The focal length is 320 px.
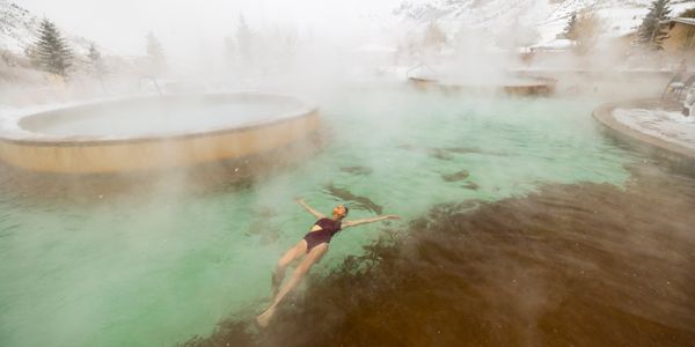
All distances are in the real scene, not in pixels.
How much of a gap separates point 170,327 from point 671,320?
436 cm

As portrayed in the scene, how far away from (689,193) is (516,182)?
2.44 meters

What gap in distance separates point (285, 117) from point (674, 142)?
25.4 ft

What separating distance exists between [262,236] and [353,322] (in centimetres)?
211

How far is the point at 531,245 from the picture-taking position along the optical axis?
3.83 m

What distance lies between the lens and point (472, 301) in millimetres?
2982

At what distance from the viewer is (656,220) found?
429 cm

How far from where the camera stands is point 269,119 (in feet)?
22.2

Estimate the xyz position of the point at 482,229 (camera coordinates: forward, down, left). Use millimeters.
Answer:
(4250, 743, -1784)

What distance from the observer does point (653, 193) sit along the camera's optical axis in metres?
5.06

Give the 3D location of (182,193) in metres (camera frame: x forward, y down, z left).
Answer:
(5.53, 0.35, 2.84)

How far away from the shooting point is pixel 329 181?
245 inches

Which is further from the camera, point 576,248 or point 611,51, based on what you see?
point 611,51

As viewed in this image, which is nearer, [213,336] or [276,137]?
[213,336]

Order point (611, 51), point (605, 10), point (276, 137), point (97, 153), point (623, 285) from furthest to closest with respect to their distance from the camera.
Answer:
point (605, 10)
point (611, 51)
point (276, 137)
point (97, 153)
point (623, 285)

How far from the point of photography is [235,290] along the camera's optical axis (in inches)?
133

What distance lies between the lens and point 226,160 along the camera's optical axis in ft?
20.7

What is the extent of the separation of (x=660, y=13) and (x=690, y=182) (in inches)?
1301

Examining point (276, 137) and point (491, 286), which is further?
point (276, 137)

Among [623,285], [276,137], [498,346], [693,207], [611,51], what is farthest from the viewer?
[611,51]

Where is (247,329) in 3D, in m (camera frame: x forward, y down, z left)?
(2.80, 1.36, 0.87)

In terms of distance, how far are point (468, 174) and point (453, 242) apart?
8.95 ft

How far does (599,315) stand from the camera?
2.80 m
